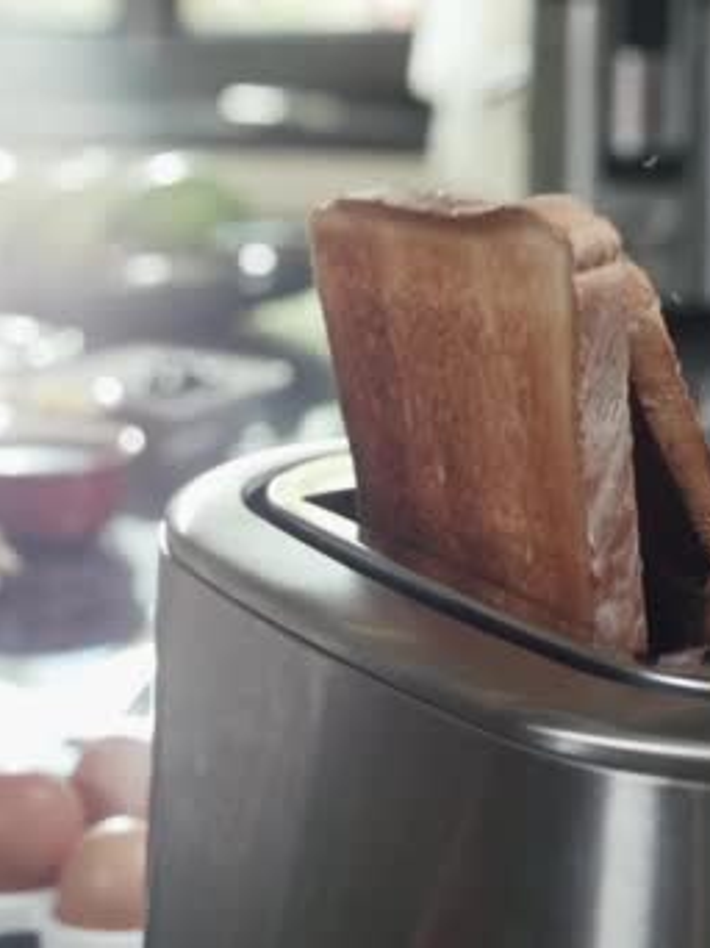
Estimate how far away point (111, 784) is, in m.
0.729
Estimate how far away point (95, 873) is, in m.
0.668
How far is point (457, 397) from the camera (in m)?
0.525
